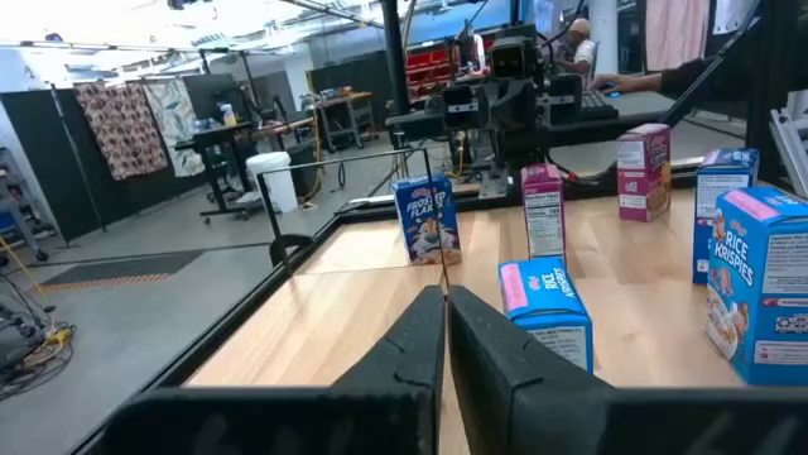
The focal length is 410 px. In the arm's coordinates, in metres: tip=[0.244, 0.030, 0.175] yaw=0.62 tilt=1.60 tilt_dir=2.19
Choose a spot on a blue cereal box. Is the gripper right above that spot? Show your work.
Blue cereal box: pixel (546, 309)
Where the gripper would land: below the image
Error right in the image ≈ 0.051 m
Error up in the image ≈ 0.091 m
Image right, in the arm's axes = (cos(yaw), sin(yaw)) = (cos(0.62), sin(0.62)) = (0.814, 0.581)
Image up, in the arm's axes = (-sin(yaw), cos(yaw)) = (-0.581, 0.814)
Move = error right · image right + error up · image up = 0.051 · (0.814, 0.581) + 0.091 · (-0.581, 0.814) = (-0.011, 0.104) m
New position = tip + move = (0.244, 0.030) + (-0.011, 0.104) = (0.233, 0.134) m
Length of the move = √((-0.011)² + 0.104²) = 0.105 m
Lined up (within 0.02 m)? 0.105 ≥ 0.02, so no
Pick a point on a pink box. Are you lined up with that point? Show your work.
Pink box: pixel (543, 182)
Where the gripper would land: below the image
Error right in the image ≈ 0.125 m
Error up in the image ≈ 0.332 m
Image right, in the arm's axes = (cos(yaw), sin(yaw)) = (cos(0.62), sin(0.62)) = (0.814, 0.581)
Image up, in the arm's axes = (-sin(yaw), cos(yaw)) = (-0.581, 0.814)
Move = error right · image right + error up · image up = 0.125 · (0.814, 0.581) + 0.332 · (-0.581, 0.814) = (-0.091, 0.343) m
New position = tip + move = (0.244, 0.030) + (-0.091, 0.343) = (0.153, 0.373) m
Length of the move = √((-0.091)² + 0.343²) = 0.355 m
Lined up (within 0.02 m)? 0.355 ≥ 0.02, so no
